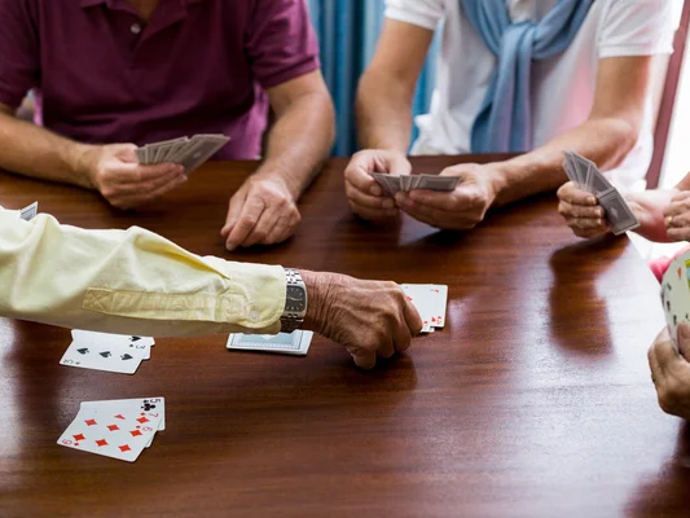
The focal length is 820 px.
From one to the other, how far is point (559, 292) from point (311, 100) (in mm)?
955

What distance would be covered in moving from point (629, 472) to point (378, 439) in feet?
1.12

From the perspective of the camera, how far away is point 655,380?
116 cm

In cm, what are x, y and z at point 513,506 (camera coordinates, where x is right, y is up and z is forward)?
(21, -31, 104)

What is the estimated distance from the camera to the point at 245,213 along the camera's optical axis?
5.53 ft

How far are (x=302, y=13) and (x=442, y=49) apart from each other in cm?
44

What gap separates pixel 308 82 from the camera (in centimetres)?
222

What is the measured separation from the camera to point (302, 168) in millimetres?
1937

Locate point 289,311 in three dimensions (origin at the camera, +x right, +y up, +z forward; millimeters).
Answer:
(-88, -83, 1296)

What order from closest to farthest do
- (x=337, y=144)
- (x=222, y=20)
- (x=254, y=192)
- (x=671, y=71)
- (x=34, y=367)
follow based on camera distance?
1. (x=34, y=367)
2. (x=254, y=192)
3. (x=222, y=20)
4. (x=671, y=71)
5. (x=337, y=144)

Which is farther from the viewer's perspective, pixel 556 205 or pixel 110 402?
pixel 556 205

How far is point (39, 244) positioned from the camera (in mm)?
1235

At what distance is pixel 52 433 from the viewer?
118 centimetres

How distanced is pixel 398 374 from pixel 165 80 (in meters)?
1.23

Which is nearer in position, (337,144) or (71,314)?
(71,314)

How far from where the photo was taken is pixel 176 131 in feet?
7.42

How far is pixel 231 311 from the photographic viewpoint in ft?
4.16

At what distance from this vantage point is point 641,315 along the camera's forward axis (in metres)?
1.43

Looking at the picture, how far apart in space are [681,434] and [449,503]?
37 centimetres

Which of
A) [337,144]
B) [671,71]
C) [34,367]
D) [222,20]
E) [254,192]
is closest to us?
[34,367]

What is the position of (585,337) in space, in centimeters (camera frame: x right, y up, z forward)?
(41, -13, 138)

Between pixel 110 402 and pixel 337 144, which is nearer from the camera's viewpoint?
pixel 110 402

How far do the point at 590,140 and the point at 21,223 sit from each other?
4.37 feet
